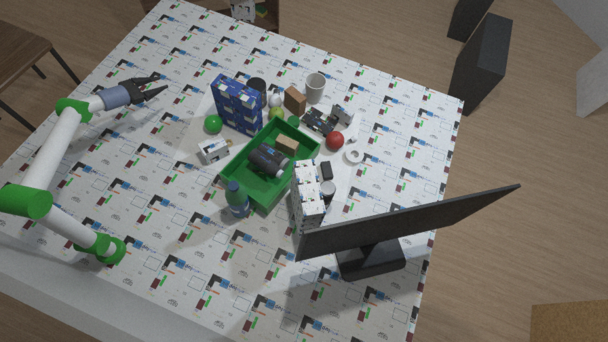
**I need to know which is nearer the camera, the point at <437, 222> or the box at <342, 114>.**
The point at <437, 222>

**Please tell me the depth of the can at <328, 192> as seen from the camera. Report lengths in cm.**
About 97.0 cm

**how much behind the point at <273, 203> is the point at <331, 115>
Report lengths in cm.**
About 22.0 cm

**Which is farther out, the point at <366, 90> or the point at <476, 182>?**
The point at <476, 182>

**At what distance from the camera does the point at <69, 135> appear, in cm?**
About 79.1 cm

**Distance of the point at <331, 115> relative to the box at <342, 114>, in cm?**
About 6.2 cm

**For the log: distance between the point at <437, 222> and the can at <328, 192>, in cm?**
About 31.7 cm

